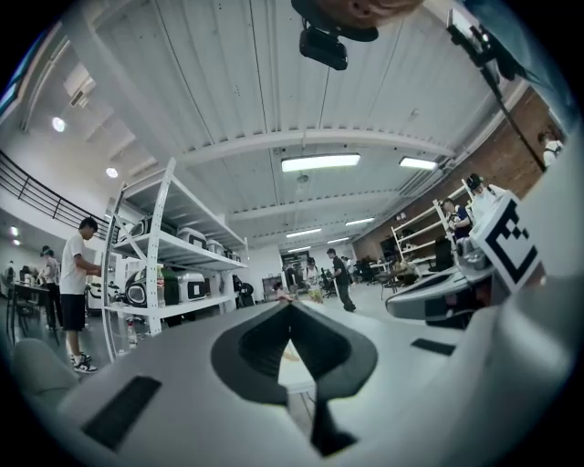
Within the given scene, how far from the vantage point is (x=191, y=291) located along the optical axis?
3.075 ft

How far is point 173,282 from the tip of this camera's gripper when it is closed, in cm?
106.0

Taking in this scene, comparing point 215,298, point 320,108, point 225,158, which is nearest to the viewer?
point 215,298

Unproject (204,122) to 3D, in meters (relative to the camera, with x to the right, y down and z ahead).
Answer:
(-1.023, -1.326, 1.200)

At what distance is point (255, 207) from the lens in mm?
3283

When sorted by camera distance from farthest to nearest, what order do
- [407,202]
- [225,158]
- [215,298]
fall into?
[407,202] → [225,158] → [215,298]

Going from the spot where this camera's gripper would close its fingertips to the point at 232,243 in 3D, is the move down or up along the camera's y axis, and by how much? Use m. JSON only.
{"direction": "down", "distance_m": 0.103}

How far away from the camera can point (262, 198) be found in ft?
9.769

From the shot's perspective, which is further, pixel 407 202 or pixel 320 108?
pixel 407 202

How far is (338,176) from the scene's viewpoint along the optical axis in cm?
271.4

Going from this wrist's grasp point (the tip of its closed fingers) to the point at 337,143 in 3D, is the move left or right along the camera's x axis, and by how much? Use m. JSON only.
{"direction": "right", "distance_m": 0.728}

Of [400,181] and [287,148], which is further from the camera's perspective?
[400,181]

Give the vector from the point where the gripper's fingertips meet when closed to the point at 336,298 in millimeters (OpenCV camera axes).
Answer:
(1583, 2234, 4342)

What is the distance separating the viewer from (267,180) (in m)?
2.463

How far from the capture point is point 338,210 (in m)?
4.254

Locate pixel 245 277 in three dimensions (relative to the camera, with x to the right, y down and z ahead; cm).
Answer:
(-190.8, 181.4, 538.3)

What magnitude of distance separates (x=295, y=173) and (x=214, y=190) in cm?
156.6

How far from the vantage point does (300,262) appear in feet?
17.775

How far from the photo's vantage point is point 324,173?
257.2cm

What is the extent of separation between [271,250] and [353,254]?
3.558 m

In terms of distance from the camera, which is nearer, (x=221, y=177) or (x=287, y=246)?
(x=221, y=177)

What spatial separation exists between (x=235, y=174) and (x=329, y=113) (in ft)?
5.643

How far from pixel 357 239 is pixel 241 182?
16.821 feet

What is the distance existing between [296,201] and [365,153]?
1.869 meters

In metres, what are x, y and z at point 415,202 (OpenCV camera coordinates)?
(4.211, -1.056, 3.648)

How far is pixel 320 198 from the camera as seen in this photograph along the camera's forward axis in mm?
3446

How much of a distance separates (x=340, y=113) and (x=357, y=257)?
5530 mm
